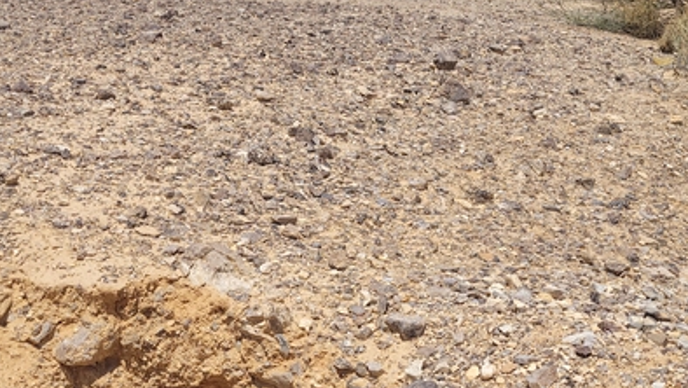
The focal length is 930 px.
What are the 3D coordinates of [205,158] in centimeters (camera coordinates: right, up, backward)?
(-73, 19, -486)

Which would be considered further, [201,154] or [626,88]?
[626,88]

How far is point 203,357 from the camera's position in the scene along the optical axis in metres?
3.86

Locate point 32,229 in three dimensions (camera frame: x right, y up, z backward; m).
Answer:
(-1.37, -0.16, -4.06)

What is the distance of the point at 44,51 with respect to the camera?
647 cm

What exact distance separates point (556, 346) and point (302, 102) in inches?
112

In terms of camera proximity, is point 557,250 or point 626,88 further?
point 626,88

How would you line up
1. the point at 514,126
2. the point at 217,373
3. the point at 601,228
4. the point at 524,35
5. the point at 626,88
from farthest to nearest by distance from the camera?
the point at 524,35 → the point at 626,88 → the point at 514,126 → the point at 601,228 → the point at 217,373

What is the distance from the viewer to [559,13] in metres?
11.2

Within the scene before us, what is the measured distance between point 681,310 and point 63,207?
2738mm

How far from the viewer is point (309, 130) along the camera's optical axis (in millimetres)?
5329

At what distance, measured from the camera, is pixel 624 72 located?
763cm

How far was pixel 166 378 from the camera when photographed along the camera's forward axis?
13.1 ft

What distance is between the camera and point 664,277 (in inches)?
162

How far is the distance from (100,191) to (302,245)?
1.03 m

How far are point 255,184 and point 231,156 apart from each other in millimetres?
342

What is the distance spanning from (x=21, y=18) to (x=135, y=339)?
4.62 m

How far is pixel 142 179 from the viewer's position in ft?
15.0

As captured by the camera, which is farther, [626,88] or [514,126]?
[626,88]

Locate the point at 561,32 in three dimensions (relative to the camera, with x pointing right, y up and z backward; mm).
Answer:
(2192, 1627, -9409)

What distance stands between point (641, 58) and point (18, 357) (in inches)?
253

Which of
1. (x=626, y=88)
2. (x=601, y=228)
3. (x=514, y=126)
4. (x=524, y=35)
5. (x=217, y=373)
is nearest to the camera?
(x=217, y=373)

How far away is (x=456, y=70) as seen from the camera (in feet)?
22.6
